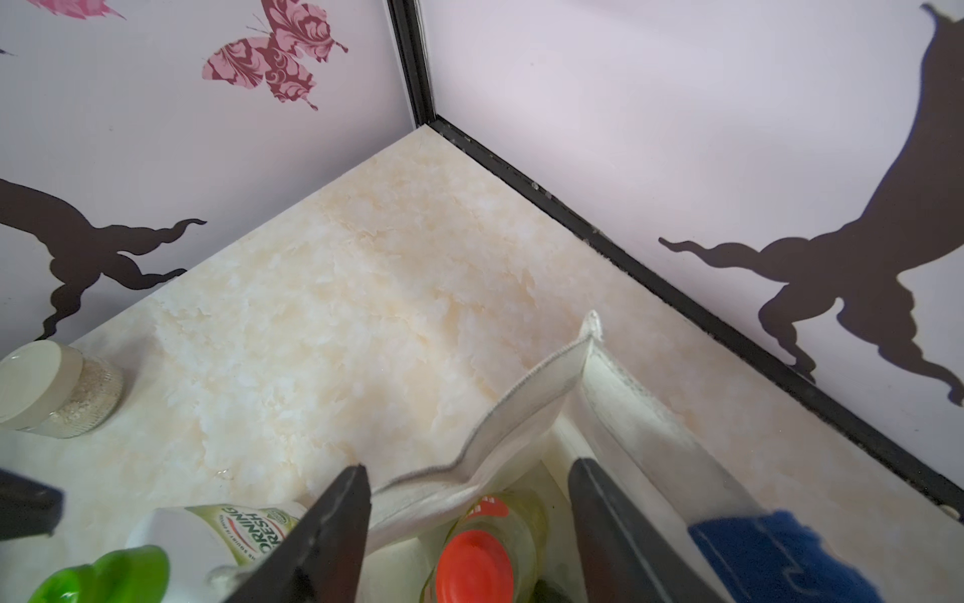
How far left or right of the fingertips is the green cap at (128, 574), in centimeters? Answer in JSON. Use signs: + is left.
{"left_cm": 15.1}
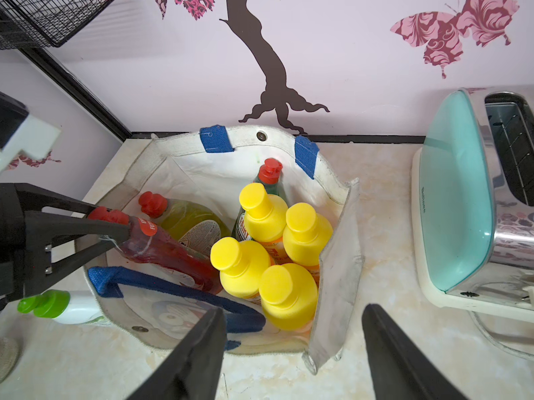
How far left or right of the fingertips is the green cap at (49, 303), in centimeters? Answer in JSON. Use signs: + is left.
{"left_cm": 30.6}
